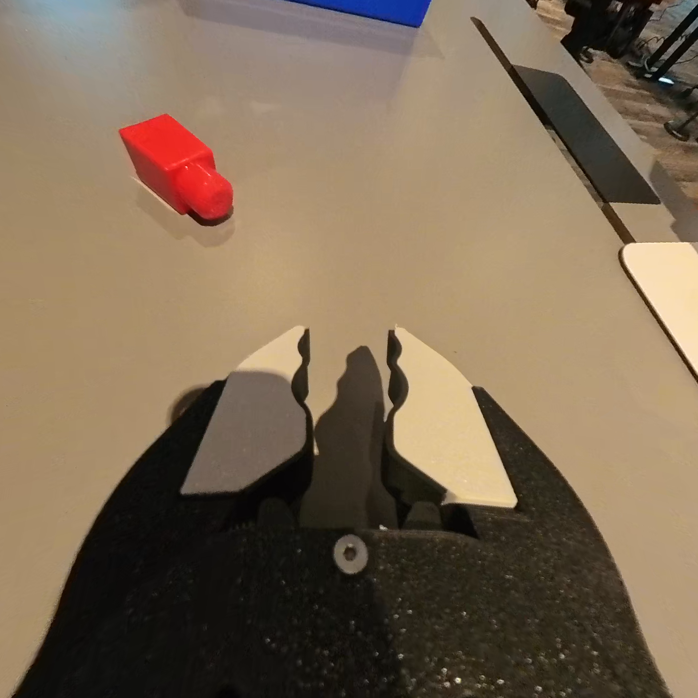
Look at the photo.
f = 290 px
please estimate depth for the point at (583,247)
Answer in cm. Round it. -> 28 cm
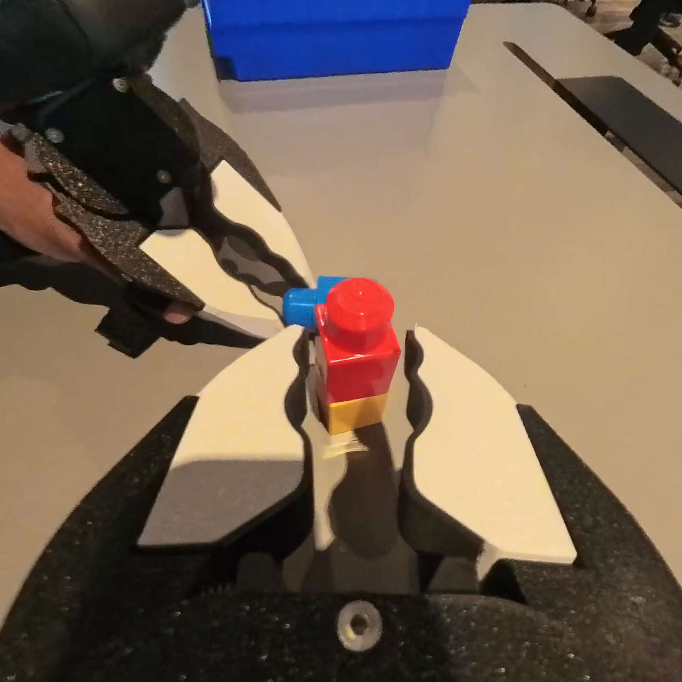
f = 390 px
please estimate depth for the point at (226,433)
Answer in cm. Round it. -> 8 cm
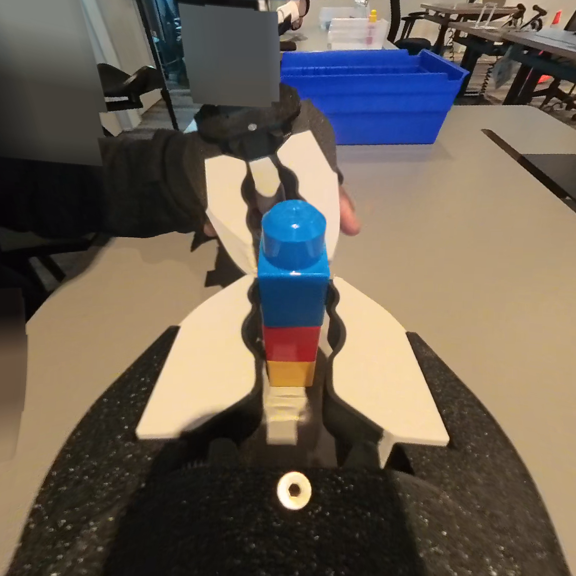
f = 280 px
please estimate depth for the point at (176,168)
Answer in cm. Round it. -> 29 cm
